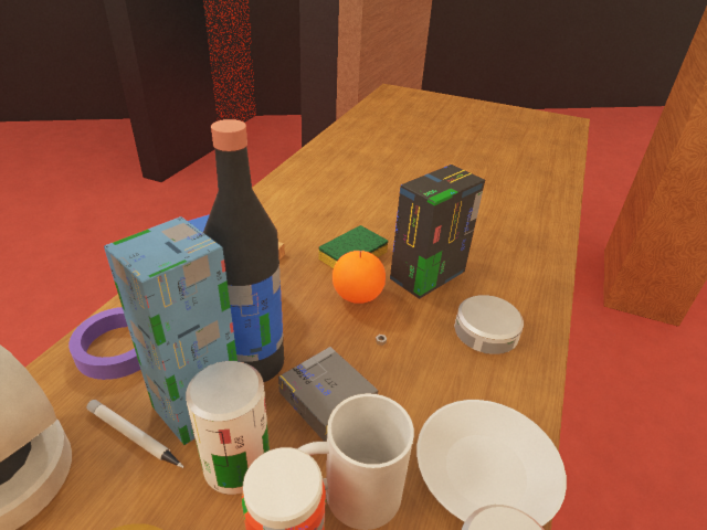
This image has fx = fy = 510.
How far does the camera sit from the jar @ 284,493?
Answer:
About 38 cm
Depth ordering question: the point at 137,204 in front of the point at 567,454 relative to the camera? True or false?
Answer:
False
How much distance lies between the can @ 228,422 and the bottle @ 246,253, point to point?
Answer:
About 16 cm
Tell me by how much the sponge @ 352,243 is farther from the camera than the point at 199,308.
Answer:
About 34 cm
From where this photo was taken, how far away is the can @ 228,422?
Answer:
About 42 cm
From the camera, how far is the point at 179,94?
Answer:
About 266 cm
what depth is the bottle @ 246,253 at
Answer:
About 48 cm
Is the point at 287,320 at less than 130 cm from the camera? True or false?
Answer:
True
